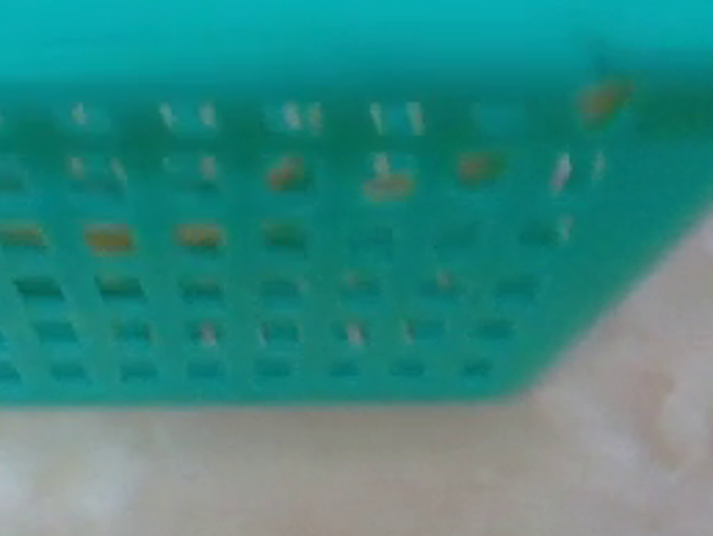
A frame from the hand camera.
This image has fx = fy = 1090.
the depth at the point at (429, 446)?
18.7 cm
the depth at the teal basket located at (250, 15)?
8.8 cm
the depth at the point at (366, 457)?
18.4 cm
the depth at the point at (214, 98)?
8.9 cm
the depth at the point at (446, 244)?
13.7 cm
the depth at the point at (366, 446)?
18.6 cm
